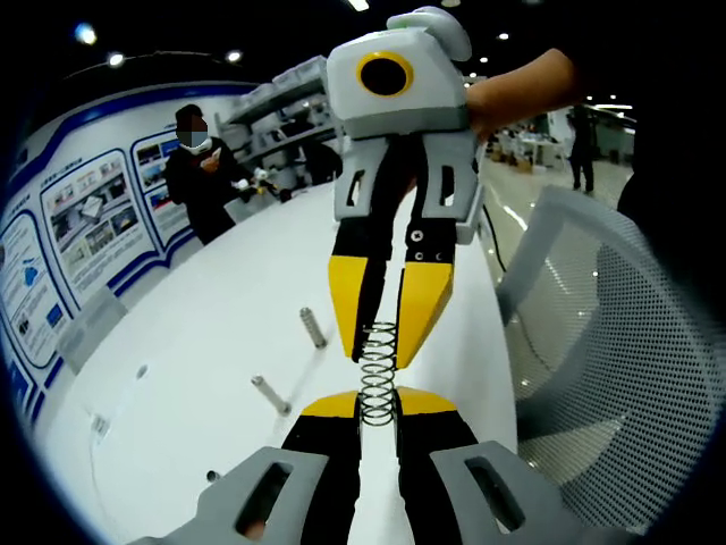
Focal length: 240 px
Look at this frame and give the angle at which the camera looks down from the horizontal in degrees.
approximately 29 degrees

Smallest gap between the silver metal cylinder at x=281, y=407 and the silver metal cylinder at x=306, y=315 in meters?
approximately 0.08 m

